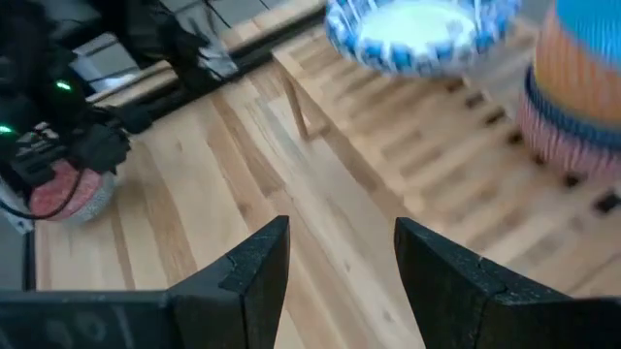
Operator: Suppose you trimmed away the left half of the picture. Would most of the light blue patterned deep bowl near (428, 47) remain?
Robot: yes
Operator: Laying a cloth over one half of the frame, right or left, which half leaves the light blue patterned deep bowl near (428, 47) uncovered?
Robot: left
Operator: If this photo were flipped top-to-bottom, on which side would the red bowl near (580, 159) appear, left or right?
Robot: right
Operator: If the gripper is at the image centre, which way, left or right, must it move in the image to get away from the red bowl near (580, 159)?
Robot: left
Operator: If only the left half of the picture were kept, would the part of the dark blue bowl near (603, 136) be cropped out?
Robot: yes
